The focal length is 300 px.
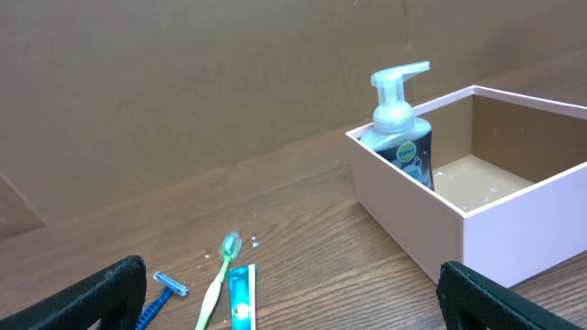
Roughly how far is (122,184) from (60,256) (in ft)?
0.516

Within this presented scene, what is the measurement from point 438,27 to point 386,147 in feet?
1.408

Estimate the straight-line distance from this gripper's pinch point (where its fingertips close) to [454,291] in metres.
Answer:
0.049

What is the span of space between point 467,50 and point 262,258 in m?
0.603

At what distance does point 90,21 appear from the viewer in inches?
17.92

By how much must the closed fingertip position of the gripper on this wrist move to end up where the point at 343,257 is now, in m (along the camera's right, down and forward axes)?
(0.053, 0.065, 0.227)

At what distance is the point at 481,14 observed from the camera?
60.0 centimetres

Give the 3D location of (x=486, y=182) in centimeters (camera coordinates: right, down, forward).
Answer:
(23.6, 2.1, 36.3)

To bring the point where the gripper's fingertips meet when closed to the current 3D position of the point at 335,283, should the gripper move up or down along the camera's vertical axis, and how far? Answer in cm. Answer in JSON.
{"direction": "down", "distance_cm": 8.4}

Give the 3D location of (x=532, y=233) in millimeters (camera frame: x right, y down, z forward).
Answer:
(179, 51, 222)

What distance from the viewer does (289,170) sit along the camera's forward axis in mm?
524

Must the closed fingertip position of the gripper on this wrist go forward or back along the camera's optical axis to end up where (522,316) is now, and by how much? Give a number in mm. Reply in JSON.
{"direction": "back", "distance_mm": 33}

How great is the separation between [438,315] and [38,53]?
63.6cm

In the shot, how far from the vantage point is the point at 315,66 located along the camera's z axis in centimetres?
56.4

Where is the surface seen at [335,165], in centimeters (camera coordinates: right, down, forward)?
(6.7, -0.1, 49.6)

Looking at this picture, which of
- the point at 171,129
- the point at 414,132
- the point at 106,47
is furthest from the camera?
the point at 171,129

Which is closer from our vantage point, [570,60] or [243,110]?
[243,110]

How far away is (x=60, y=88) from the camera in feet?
1.594

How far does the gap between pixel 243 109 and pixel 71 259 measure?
371 millimetres

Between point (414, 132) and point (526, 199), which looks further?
point (414, 132)

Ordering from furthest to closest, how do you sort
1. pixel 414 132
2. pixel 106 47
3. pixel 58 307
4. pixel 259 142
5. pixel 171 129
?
1. pixel 259 142
2. pixel 171 129
3. pixel 106 47
4. pixel 414 132
5. pixel 58 307

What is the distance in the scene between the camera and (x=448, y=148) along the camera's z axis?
40.7 cm

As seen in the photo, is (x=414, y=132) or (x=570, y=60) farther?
(x=570, y=60)

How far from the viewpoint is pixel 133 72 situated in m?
0.499

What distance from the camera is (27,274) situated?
45.2 cm

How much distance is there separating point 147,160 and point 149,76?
0.161m

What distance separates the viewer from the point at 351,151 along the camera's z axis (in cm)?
34.9
